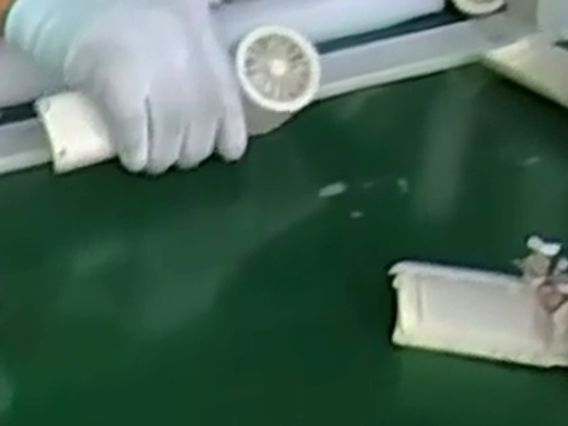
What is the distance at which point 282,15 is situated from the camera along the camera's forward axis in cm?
78.7

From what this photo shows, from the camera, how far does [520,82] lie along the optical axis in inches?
29.93

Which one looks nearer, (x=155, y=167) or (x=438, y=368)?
(x=438, y=368)

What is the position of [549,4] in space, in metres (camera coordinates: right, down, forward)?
(0.175, -0.138, 0.812)

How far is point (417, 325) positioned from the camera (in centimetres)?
57.8

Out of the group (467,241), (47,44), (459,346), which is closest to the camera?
(459,346)

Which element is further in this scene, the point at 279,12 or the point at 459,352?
the point at 279,12

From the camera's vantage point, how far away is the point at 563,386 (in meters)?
0.57

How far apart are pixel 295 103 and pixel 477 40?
17.6cm

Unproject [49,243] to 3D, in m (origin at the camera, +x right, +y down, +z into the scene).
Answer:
(-0.148, 0.019, 0.775)

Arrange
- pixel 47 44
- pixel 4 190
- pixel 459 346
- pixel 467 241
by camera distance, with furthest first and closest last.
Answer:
pixel 467 241
pixel 4 190
pixel 47 44
pixel 459 346

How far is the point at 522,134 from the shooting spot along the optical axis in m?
0.80

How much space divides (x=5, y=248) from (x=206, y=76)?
201mm

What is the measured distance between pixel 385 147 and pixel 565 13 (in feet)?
0.58

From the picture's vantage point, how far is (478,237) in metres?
0.89

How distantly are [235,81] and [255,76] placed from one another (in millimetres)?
16

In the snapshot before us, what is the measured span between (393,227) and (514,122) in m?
0.17

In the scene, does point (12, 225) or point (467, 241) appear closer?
point (12, 225)

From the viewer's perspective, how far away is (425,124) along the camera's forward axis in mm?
904

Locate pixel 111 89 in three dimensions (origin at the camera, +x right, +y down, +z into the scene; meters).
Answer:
(-0.091, -0.066, 0.650)

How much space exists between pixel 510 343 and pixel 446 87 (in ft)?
1.17

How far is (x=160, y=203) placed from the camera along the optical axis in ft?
2.46

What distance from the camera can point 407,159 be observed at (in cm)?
92.0
